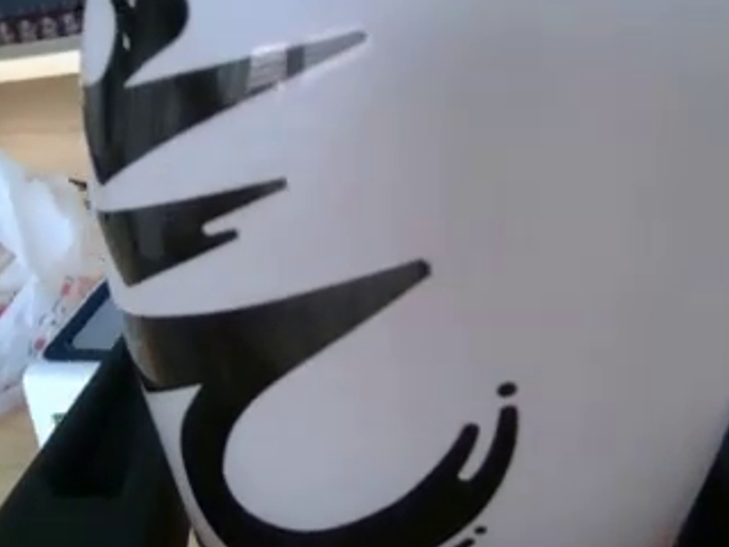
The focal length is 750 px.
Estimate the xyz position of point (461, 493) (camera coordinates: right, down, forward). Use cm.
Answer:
(0.9, 2.0, 6.9)

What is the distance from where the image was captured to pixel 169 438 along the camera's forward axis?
3.04 inches

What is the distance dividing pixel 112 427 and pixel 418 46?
62mm

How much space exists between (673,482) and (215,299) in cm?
4.9

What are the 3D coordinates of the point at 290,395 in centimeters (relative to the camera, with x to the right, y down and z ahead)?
(-0.7, 1.1, 6.7)

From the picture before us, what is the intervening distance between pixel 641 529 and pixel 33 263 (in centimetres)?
53.9

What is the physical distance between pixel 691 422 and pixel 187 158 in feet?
0.171

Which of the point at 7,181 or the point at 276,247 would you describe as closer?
the point at 276,247

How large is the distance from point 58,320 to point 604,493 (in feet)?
1.627

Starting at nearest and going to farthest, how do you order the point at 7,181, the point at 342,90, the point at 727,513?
the point at 342,90 → the point at 727,513 → the point at 7,181

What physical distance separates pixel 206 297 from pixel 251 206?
10 mm

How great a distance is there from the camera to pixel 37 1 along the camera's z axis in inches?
85.10

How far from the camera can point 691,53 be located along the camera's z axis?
0.056 m

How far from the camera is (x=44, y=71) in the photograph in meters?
0.675

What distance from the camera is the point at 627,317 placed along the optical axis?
63 millimetres

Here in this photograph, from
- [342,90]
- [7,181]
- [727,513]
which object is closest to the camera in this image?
[342,90]

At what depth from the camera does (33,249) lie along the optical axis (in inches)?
21.98

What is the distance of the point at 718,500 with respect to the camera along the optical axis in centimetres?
8.3

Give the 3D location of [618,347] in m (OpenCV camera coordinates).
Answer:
(0.022, 0.006, 0.064)

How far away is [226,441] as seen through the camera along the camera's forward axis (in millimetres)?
71

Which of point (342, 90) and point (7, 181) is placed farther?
point (7, 181)

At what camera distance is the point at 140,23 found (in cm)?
6.2
